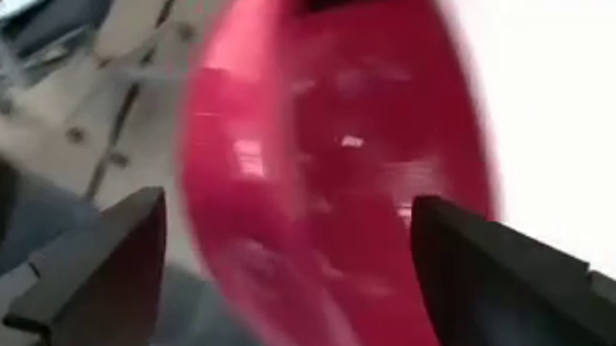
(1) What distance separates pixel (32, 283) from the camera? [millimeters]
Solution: I'd say 67 millimeters.
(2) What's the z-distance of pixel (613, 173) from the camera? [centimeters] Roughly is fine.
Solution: 45 centimeters, roughly.
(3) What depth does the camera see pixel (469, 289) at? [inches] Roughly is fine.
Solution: Depth: 4 inches.
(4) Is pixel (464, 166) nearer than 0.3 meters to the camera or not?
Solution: yep
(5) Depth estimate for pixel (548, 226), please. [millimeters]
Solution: It's about 446 millimeters away.
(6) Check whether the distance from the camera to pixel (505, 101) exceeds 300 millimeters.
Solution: yep
